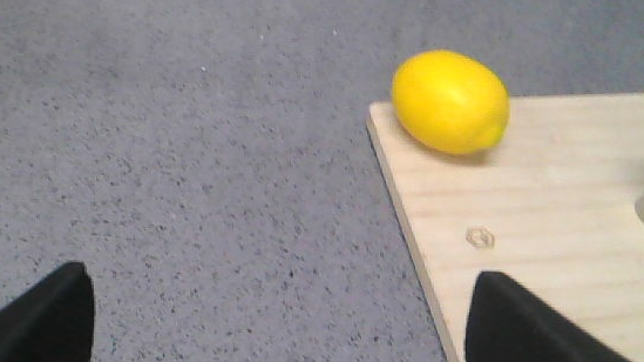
Input: Is the lemon small enough across to fit a 10 centimeters opening?
Output: yes
